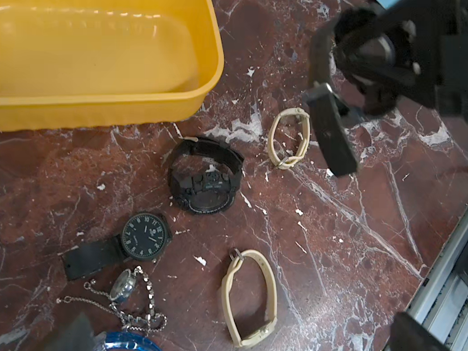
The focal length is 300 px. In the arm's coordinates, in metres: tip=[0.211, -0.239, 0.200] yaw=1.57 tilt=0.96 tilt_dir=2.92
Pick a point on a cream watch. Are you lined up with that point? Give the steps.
Cream watch: pixel (243, 343)
Where the gripper would land, going straight down: (177, 323)
Offset right in the image: about 0.051 m
Offset up in the image: about -0.014 m
Image right, in the arm's axes = (cos(yaw), sin(yaw)) = (cos(1.57), sin(1.57)) = (0.001, 1.000)
Image up, in the arm's axes = (-sin(yaw), cos(yaw)) = (-1.000, 0.001)
Move = offset right * image right + offset up * image up = 0.051 * (0.001, 1.000) + (-0.014) * (-1.000, 0.001) = (0.014, 0.051) m
Target = tip + move = (0.211, -0.239) + (0.014, 0.051) = (0.225, -0.188) m
Distance to move = sqrt(0.014^2 + 0.051^2) = 0.053 m
Lined up (within 0.02 m)? 0.053 >= 0.02, so no
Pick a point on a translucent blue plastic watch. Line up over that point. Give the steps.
Translucent blue plastic watch: pixel (108, 341)
Where the gripper would land, going straight down: (177, 323)
Offset right in the image: about -0.051 m
Offset up in the image: about -0.010 m
Image right, in the arm's axes = (cos(yaw), sin(yaw)) = (cos(1.57), sin(1.57)) = (0.001, 1.000)
Image up, in the arm's axes = (-sin(yaw), cos(yaw)) = (-1.000, 0.001)
Move = offset right * image right + offset up * image up = -0.051 * (0.001, 1.000) + (-0.010) * (-1.000, 0.001) = (0.010, -0.051) m
Target = tip + move = (0.211, -0.239) + (0.010, -0.051) = (0.221, -0.290) m
Distance to move = sqrt(0.010^2 + (-0.051)^2) = 0.052 m
Lined up before moving (within 0.02 m)? 0.052 >= 0.02, so no
